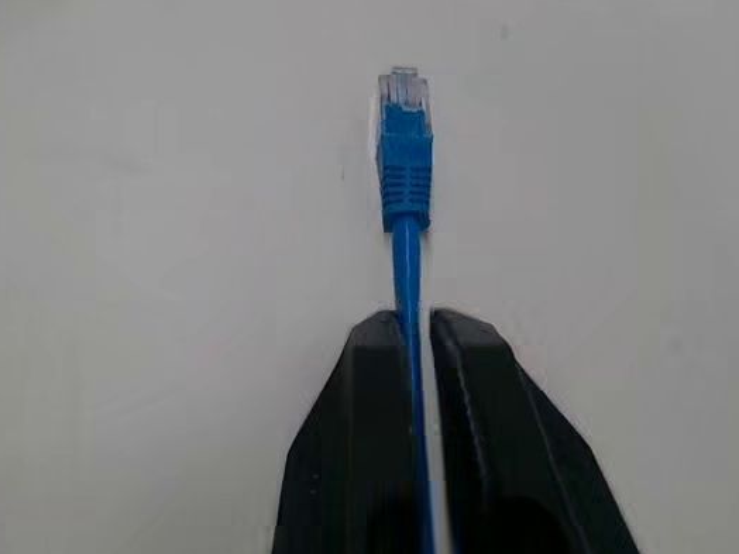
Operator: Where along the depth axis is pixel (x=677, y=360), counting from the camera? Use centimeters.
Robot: Somewhere near 11.3 centimeters.
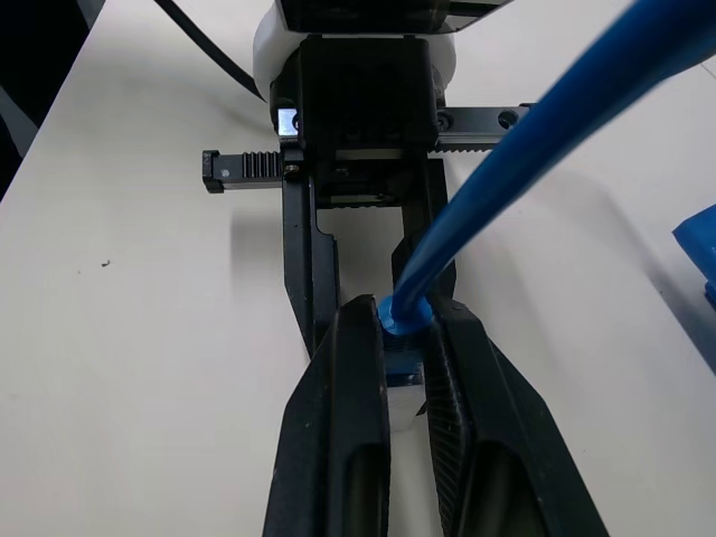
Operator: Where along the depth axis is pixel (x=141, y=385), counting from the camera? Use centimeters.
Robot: Somewhere near 14.8 centimeters.
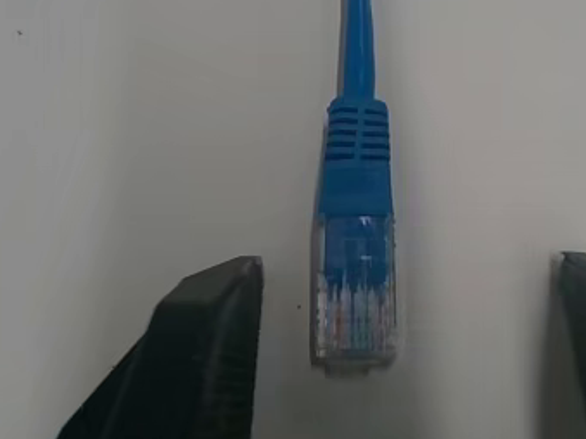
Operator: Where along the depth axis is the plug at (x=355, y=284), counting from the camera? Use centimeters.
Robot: Somewhere near 9.5 centimeters.
